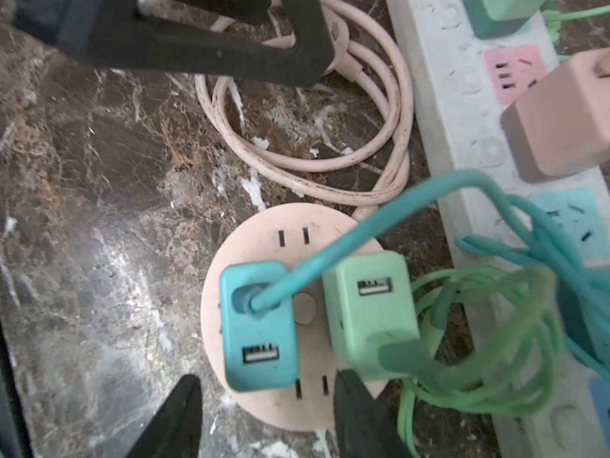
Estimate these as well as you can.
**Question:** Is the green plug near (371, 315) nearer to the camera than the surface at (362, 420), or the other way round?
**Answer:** The surface at (362, 420)

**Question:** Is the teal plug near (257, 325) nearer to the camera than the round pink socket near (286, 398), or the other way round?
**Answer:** The teal plug

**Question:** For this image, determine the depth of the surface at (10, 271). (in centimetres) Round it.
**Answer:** 17cm

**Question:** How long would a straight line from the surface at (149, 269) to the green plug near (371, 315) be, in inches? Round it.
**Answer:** 5in

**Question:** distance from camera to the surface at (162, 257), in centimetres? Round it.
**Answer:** 18cm

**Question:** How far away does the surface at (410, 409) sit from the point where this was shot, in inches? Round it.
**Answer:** 7in

